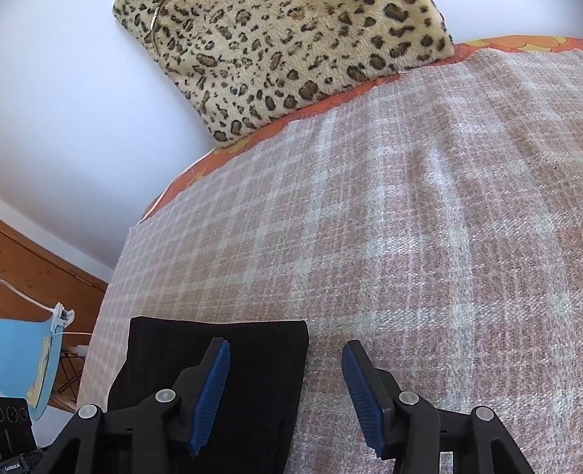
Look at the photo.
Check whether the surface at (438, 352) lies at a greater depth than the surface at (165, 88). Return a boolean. false
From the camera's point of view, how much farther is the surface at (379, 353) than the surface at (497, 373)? 3.7 cm
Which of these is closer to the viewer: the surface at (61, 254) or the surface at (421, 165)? the surface at (421, 165)
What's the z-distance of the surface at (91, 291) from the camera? 134.5 cm
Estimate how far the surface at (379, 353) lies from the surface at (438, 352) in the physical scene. 2.8 cm
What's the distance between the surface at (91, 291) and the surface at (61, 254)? 31.1 cm
